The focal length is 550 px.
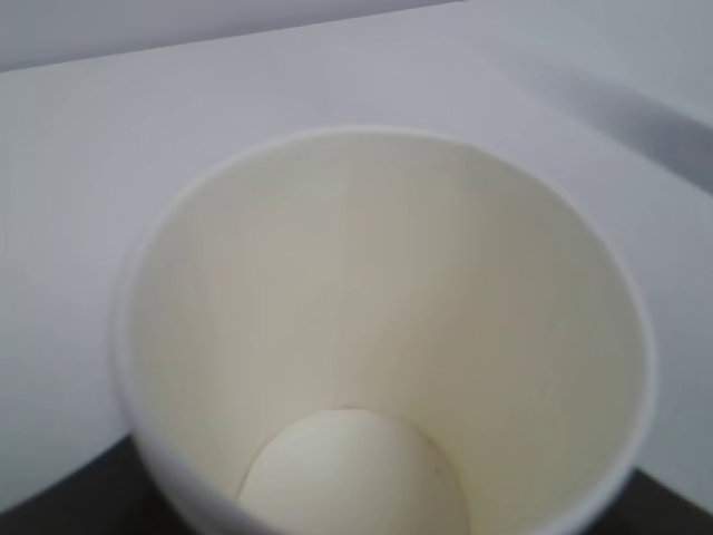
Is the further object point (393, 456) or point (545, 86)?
point (545, 86)

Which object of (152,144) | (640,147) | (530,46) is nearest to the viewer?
(152,144)

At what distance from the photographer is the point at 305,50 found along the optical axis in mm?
355

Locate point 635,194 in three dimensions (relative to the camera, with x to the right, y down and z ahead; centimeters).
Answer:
(12.3, -2.4, 24.4)

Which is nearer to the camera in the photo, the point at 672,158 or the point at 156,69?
the point at 672,158

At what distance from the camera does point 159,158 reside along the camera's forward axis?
244mm

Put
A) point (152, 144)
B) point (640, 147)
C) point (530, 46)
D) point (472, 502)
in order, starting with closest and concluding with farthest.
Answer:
point (472, 502), point (152, 144), point (640, 147), point (530, 46)

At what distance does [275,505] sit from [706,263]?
17.9cm

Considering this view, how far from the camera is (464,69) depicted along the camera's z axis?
1.129ft

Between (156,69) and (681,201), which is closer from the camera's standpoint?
(681,201)

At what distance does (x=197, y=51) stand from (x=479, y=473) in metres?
0.303

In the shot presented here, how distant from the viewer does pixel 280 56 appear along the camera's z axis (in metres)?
0.344

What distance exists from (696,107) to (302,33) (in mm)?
250

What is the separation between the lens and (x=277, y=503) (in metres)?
0.135

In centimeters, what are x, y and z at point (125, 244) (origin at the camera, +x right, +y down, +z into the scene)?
(-8.3, -0.2, 19.8)

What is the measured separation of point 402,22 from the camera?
0.406 meters

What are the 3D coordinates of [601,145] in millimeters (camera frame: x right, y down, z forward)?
(123, -52, 277)

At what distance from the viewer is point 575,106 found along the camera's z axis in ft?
1.023

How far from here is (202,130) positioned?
0.872 feet

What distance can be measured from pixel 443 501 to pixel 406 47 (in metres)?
0.305

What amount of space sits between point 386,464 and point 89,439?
0.076 meters

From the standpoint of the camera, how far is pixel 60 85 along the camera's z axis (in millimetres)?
296

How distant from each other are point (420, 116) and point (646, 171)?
4.43 inches
